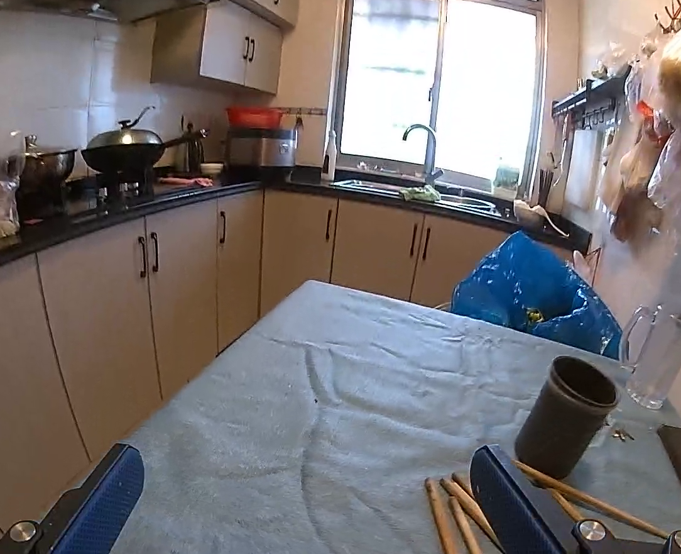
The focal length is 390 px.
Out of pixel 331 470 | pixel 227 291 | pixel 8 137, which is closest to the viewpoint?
pixel 331 470

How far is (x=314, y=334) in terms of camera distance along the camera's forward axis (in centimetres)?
51.8

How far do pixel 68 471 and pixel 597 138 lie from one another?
7.369ft

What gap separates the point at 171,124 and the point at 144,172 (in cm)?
66.4

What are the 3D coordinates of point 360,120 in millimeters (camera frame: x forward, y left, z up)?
(2155, -128, 928)

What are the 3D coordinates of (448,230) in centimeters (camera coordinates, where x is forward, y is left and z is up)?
(152.6, -43.7, 19.6)

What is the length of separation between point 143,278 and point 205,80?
42.03 inches

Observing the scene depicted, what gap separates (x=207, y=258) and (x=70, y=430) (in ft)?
2.603

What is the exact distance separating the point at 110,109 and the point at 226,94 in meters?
0.796

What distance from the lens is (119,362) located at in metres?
1.013

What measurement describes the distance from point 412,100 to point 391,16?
568 millimetres

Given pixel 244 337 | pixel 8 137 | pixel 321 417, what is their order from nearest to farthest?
pixel 321 417 < pixel 244 337 < pixel 8 137

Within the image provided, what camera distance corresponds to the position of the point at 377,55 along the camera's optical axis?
2.010 meters

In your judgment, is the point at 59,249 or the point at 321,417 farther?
the point at 59,249

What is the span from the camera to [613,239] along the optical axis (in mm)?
1102

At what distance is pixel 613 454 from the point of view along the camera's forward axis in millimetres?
341

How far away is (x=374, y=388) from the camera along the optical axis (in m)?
0.418

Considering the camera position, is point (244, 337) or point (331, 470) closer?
point (331, 470)

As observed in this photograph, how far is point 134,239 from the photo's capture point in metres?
1.004

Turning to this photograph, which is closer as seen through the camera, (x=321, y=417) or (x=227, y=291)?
(x=321, y=417)

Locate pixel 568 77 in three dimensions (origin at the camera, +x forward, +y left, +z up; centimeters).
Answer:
(160.6, -122.6, 111.4)

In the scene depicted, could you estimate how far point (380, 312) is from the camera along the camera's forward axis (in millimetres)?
614

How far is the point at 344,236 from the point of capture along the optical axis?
166.7 centimetres
